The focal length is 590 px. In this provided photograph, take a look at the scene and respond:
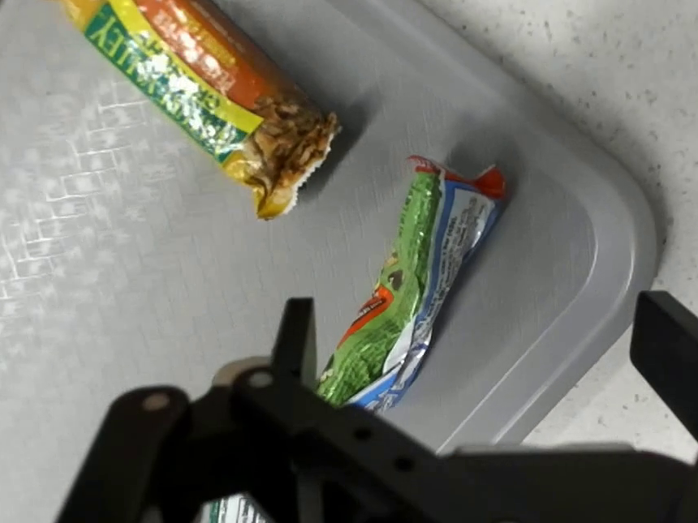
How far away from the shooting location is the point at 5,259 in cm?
26.4

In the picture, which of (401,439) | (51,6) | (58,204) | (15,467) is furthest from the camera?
(15,467)

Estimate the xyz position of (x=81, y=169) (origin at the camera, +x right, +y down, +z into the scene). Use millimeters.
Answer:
(-112, -39, 251)

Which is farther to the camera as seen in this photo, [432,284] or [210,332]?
[210,332]

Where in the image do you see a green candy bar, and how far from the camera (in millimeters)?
(399, 299), 241 millimeters

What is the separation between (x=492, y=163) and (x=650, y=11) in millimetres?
84

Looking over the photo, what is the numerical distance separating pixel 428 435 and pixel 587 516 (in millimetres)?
220

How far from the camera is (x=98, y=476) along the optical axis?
0.291 ft

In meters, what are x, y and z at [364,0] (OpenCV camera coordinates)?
(0.006, -0.096, 0.217)

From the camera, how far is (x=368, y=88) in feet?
0.786

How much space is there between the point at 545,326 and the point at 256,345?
0.442 feet

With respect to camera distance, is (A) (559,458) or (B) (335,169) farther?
(B) (335,169)

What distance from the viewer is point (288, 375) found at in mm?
113

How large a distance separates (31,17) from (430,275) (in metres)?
0.185

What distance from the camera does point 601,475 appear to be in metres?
0.088

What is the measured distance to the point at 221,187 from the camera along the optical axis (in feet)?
0.831

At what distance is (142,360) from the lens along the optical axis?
281 mm

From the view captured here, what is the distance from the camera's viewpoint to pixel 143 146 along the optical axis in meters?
0.247
